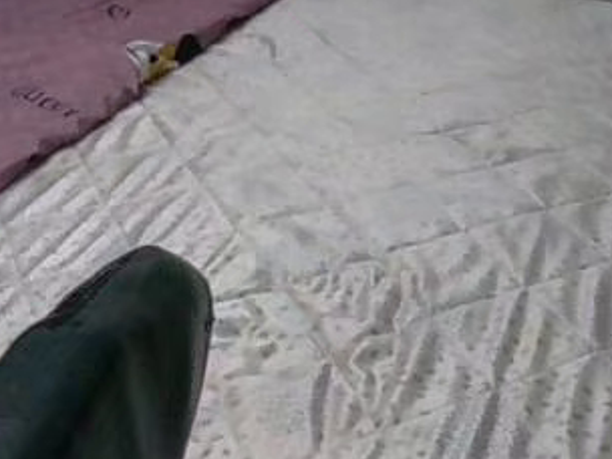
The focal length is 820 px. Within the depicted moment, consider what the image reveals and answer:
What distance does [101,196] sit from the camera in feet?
2.746

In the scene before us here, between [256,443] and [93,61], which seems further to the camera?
[93,61]

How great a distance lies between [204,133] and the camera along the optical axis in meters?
0.934

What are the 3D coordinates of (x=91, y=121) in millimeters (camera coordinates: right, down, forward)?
(-234, -118, 957)

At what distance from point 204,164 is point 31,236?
0.186 metres

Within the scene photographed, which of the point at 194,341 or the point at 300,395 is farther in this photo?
the point at 300,395

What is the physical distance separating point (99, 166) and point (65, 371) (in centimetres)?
83.8

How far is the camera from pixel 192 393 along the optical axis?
0.320 ft

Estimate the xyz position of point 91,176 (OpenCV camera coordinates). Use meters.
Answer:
(-0.214, -0.052, 0.870)

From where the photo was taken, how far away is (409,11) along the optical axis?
4.024 ft

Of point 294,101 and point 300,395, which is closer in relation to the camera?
point 300,395

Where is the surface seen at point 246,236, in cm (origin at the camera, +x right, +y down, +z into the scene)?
(-5.3, 0.8, 77.0)

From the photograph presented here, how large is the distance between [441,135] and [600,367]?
379 millimetres

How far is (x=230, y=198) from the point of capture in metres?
0.827

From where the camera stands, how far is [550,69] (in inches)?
41.41

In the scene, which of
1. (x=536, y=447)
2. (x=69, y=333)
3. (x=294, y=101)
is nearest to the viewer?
(x=69, y=333)

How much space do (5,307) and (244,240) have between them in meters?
0.204

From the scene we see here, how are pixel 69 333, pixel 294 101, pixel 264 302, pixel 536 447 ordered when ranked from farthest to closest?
pixel 294 101 > pixel 264 302 > pixel 536 447 > pixel 69 333

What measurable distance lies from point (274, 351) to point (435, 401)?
133 millimetres

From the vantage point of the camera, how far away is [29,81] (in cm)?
100.3

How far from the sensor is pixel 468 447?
0.549 metres

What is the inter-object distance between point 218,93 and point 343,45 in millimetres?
206

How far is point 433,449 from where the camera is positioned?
1.803 feet
